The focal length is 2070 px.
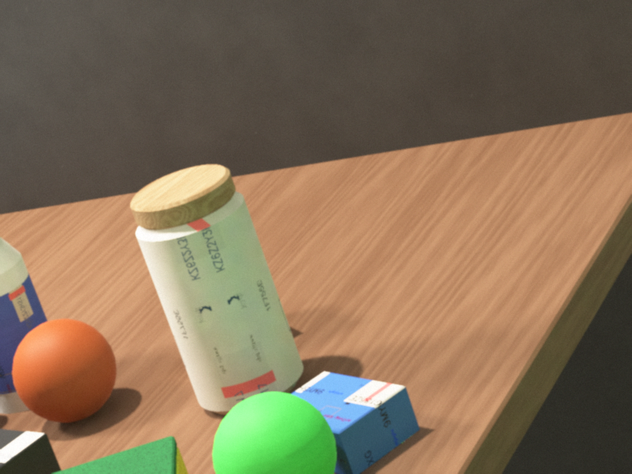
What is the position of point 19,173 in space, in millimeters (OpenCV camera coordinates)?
(-257, -55, 1795)

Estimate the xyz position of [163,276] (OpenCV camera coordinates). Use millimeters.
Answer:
(-91, 24, 1234)

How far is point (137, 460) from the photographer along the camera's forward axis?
1.154m

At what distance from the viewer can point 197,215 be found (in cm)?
121.5

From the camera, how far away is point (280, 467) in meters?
1.082

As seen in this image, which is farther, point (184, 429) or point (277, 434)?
point (184, 429)

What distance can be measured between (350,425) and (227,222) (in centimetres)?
16.1

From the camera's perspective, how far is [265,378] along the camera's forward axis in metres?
1.250

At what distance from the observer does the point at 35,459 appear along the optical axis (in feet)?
3.977

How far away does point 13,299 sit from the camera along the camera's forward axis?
4.454 ft

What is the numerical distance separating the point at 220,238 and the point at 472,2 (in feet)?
1.368

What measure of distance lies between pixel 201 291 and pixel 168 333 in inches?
8.04

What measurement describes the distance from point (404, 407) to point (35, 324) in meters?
0.322

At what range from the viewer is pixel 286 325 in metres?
1.266

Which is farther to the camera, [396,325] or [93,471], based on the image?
[396,325]

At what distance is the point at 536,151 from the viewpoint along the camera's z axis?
153.2 centimetres

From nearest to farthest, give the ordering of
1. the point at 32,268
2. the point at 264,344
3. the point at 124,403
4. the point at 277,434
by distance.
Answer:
the point at 277,434 → the point at 264,344 → the point at 124,403 → the point at 32,268
